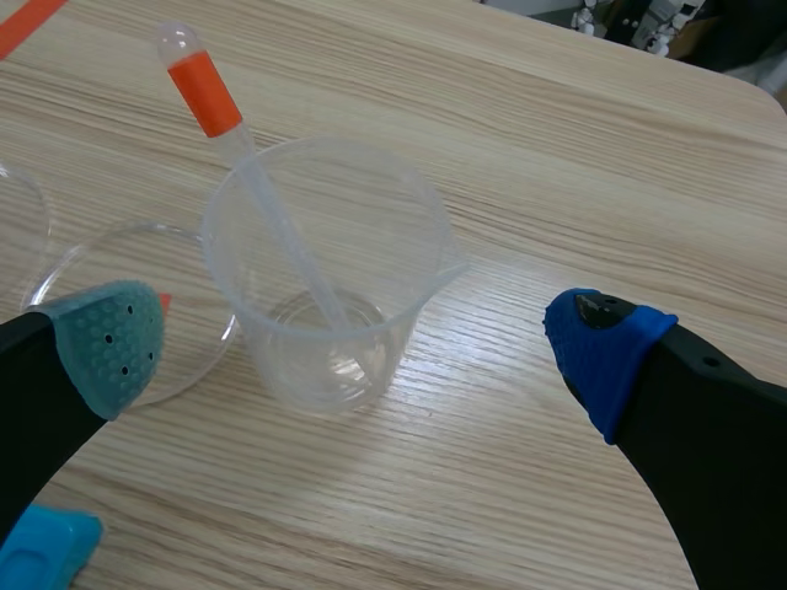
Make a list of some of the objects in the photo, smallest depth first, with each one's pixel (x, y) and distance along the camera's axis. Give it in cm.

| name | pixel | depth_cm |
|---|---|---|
| blue plastic object | [603, 365] | 9.7 |
| plastic dropper pipette | [191, 68] | 12.7 |
| blue plastic object | [47, 547] | 16.1 |
| clear petri dish | [201, 325] | 22.3 |
| clear petri dish | [23, 212] | 23.7 |

